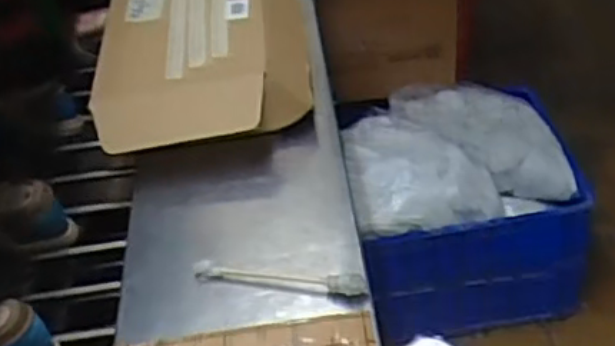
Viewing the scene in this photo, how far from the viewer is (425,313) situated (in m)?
1.587

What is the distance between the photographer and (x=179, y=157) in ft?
3.134

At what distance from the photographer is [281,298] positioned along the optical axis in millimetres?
771

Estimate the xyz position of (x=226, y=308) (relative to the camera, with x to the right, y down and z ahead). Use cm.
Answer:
(-7.6, 12.8, 77.1)

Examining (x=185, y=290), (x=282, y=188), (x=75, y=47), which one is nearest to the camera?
(x=185, y=290)

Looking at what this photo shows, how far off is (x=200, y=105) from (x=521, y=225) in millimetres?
818

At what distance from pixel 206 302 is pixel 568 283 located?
105.4 centimetres

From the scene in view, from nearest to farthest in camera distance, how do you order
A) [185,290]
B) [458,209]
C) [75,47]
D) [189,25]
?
[185,290] → [189,25] → [75,47] → [458,209]

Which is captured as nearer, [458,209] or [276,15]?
[276,15]

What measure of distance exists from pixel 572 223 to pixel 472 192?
20.7 centimetres

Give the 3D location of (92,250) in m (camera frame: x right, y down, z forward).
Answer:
(-0.242, 0.088, 0.924)

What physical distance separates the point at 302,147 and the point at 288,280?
0.715 feet

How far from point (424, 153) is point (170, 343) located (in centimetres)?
89.7

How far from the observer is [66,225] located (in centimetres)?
92.2

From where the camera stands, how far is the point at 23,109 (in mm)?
1052

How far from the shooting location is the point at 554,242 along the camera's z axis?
61.54 inches

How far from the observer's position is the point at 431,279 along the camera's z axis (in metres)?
1.551

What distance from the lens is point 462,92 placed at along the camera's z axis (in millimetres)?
1740

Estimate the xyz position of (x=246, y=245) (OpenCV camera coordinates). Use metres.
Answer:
(-0.061, 0.073, 0.826)

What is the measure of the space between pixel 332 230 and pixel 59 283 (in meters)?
0.338

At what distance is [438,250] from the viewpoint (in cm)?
152.2

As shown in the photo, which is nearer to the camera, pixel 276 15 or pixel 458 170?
pixel 276 15

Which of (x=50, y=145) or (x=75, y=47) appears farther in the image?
(x=75, y=47)
